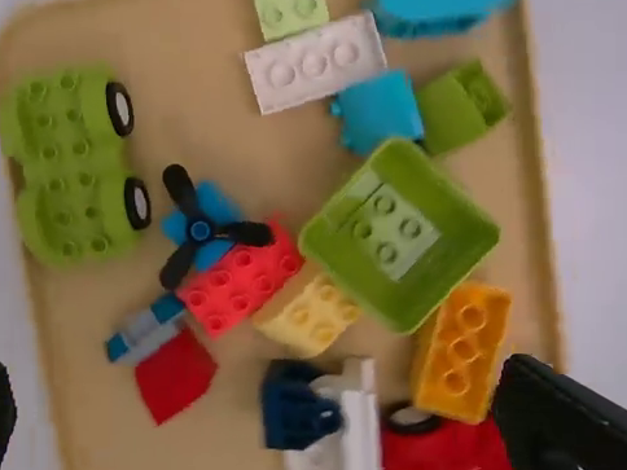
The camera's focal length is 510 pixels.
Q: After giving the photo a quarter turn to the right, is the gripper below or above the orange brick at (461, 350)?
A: above
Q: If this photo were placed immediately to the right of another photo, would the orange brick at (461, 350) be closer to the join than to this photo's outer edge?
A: no
